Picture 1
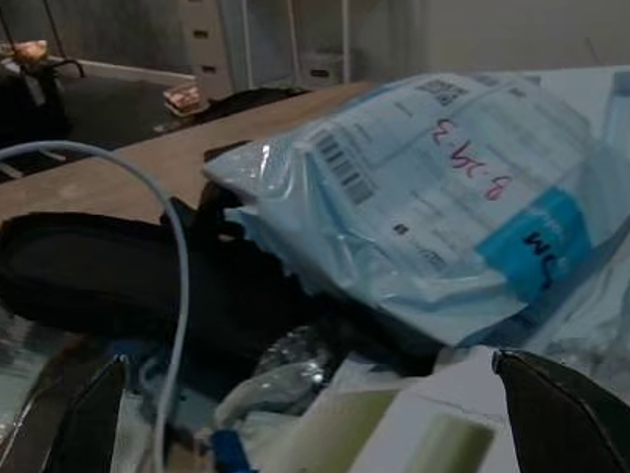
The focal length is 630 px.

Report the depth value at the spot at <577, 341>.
29.0 cm
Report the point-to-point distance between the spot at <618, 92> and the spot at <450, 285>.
17.9 cm
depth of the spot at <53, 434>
7.4 cm
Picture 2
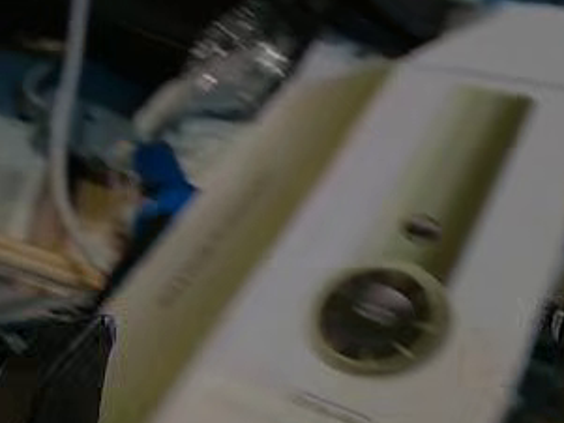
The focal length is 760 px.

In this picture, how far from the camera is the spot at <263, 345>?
14.9 cm
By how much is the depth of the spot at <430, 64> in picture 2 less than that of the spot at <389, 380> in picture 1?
5.0 cm
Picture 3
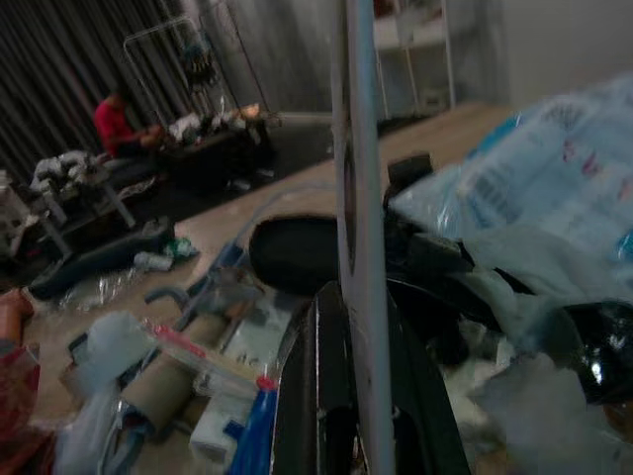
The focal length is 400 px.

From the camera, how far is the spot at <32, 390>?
27.7 cm
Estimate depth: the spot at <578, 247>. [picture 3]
22.7 cm
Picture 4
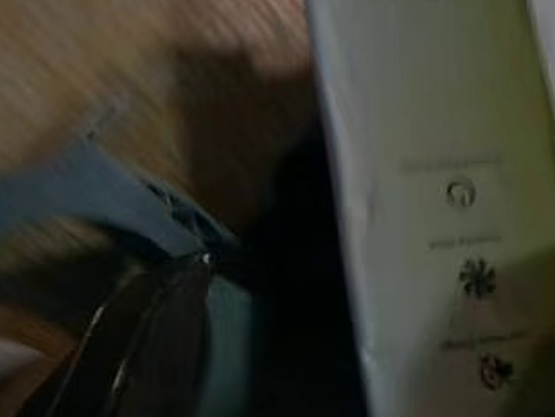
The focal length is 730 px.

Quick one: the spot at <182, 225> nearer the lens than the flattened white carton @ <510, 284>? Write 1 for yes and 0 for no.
0
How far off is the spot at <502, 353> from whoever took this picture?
11.7 cm
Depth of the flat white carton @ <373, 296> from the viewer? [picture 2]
15.2 cm
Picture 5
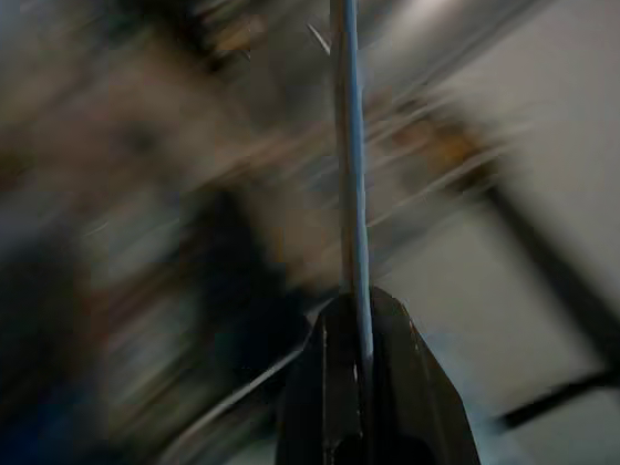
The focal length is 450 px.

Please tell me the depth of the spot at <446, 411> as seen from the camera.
7.0 cm
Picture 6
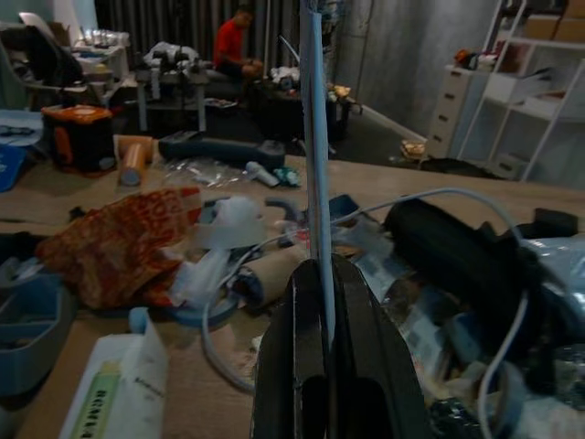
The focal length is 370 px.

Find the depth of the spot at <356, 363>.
6.6 cm
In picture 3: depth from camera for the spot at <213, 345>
32.4 cm
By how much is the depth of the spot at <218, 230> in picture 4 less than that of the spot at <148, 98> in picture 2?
11.4 cm
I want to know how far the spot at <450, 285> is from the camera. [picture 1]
28.5 cm
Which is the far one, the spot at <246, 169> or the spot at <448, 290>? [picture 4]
The spot at <246, 169>
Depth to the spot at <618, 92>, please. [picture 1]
38.0 cm
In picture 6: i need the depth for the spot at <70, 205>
45.9 cm
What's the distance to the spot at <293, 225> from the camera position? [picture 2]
17.4 cm
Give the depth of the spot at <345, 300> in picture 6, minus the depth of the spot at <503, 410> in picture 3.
-10.7 cm
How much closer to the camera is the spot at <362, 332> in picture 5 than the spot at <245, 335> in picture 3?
21.9 cm
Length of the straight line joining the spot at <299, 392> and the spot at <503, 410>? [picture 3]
15.5 cm
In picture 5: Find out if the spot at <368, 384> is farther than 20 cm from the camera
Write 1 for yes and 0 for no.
0
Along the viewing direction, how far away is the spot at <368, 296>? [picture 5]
8.2 cm
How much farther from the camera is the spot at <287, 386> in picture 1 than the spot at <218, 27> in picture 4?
10.2 cm
